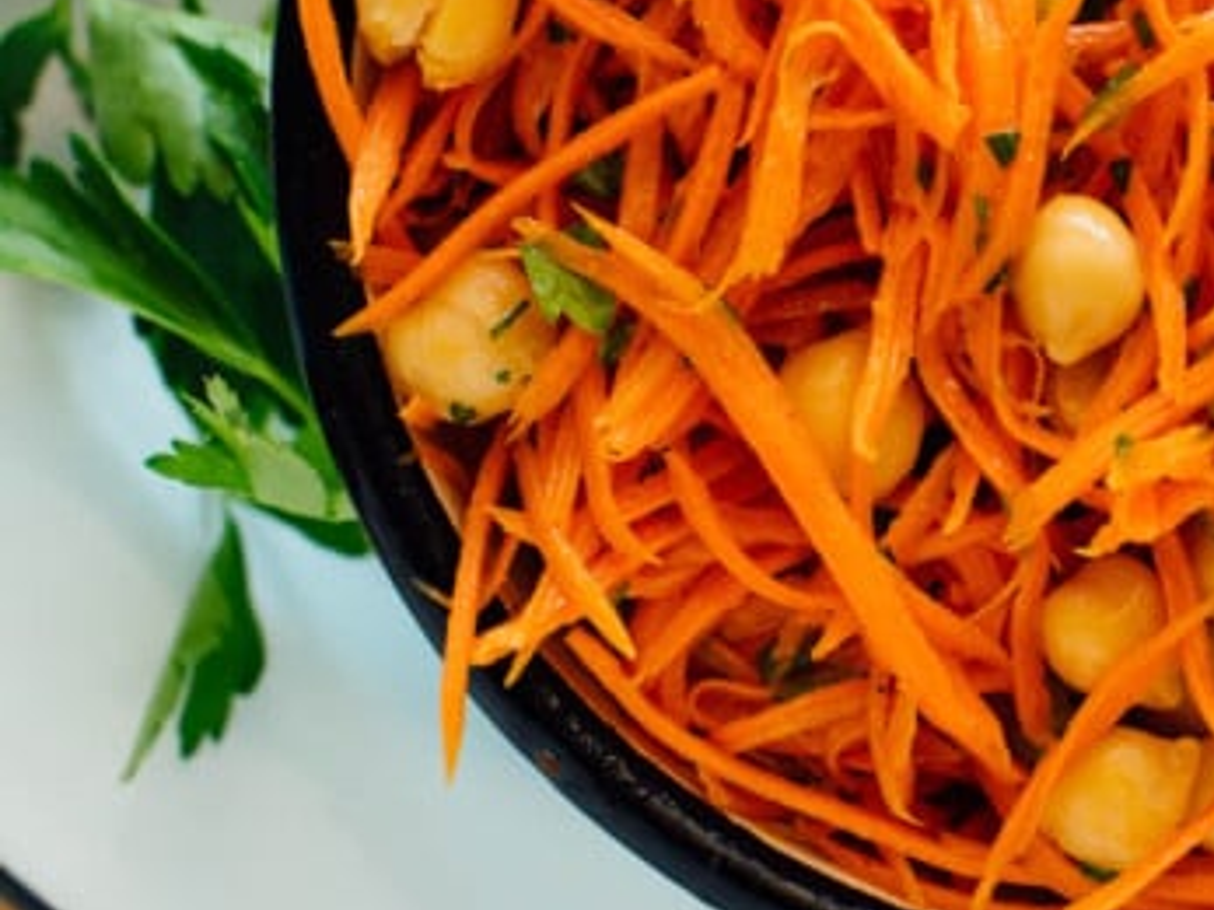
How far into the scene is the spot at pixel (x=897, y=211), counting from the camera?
0.303 m
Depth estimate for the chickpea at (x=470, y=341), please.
0.304 m
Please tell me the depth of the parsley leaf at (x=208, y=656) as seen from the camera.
0.356 m
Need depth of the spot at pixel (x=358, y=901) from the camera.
0.361 m
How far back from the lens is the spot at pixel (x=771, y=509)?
0.306 m
